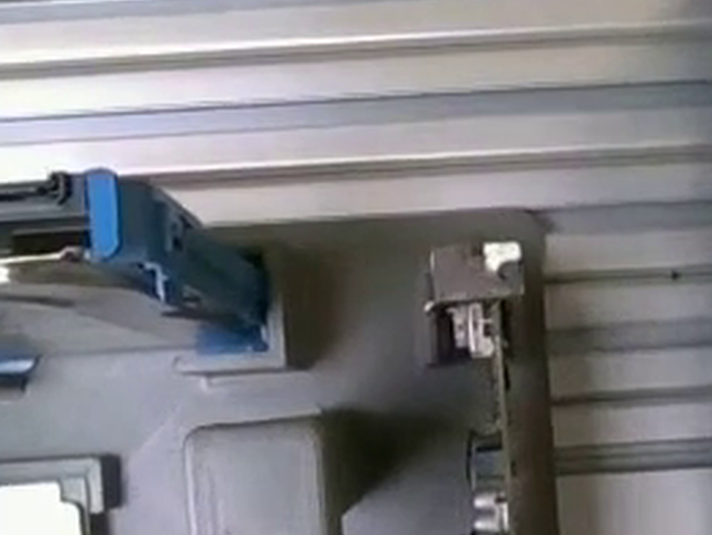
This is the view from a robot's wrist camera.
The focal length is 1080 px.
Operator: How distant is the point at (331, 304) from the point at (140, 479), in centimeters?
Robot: 8.4 centimeters
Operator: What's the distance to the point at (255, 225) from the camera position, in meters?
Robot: 0.365 meters
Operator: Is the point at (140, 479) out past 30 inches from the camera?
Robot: no
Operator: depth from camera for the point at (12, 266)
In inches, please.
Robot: 8.5 inches
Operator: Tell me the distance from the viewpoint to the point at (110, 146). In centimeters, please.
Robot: 37.6 centimeters
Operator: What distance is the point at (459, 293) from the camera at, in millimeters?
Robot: 229 millimeters
